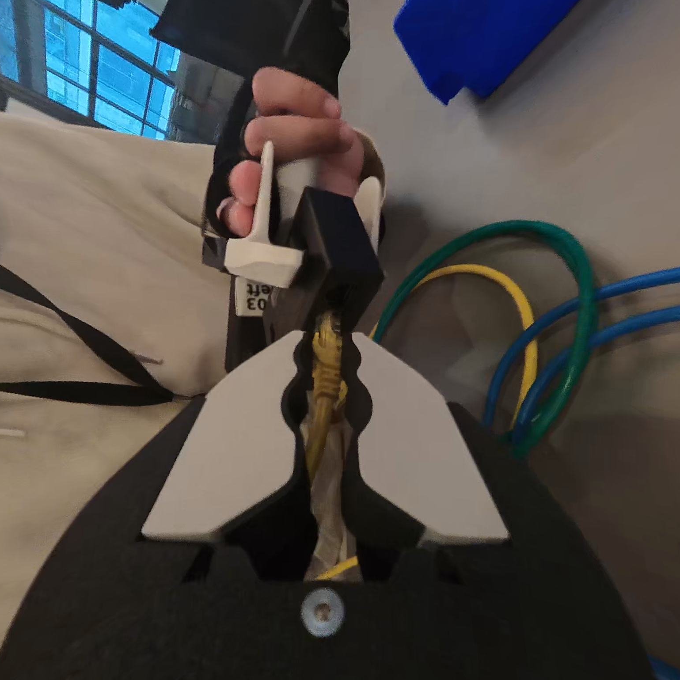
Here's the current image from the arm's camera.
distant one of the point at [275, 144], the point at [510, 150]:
the point at [510, 150]
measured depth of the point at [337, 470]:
325mm
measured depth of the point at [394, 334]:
321mm
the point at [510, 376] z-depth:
216mm
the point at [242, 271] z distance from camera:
162mm
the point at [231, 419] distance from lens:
85mm
